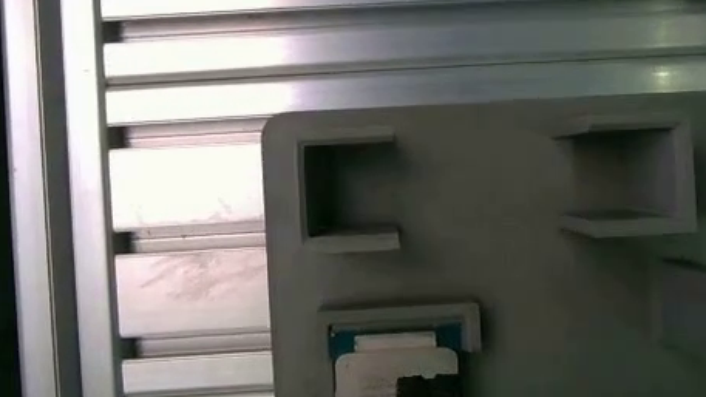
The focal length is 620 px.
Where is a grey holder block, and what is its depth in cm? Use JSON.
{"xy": [632, 161], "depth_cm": 22.0}
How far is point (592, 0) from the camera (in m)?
0.236
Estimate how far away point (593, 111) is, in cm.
23.0
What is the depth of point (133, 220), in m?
0.229
